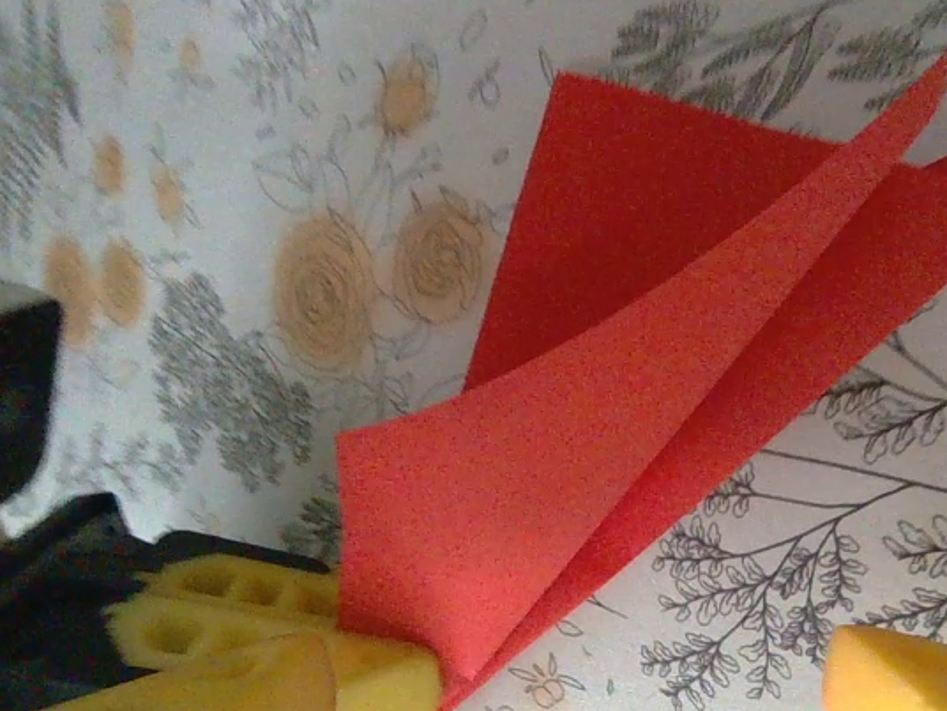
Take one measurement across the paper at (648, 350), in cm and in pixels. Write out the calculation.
Actual size ≈ 6.7 cm
Edge pixels: (520, 204), (744, 459)
Apparent size = √((744 − 520)² + (459 − 204)²) = 339 px
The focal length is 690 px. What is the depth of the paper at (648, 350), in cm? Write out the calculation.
Distance from the camera = focal length × actual size / apparent size = 690 × 6.7 / 339 = 13.6 cm
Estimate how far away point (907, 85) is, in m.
0.10
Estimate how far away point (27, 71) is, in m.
0.26
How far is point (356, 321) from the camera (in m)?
0.17
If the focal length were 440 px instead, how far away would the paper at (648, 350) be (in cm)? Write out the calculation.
Distance from the camera = focal length × actual size / apparent size = 440 × 6.7 / 339 = 8.7 cm
